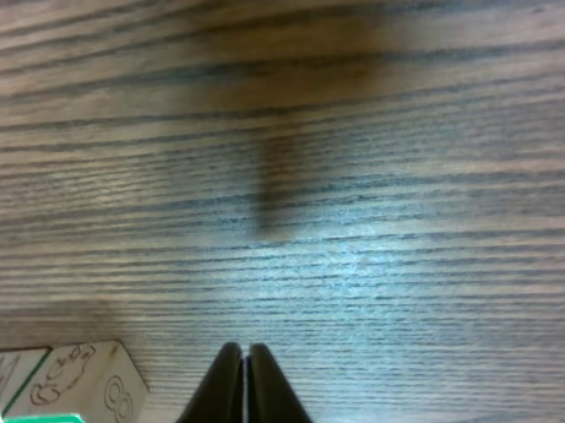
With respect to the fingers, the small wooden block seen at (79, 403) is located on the left.
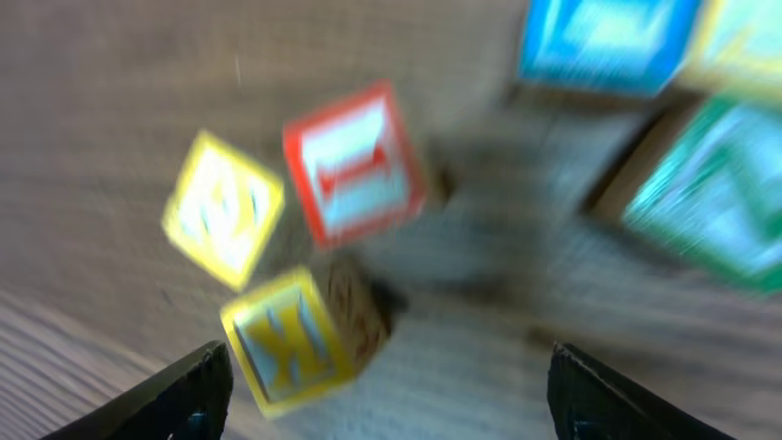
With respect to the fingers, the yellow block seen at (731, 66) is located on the right.
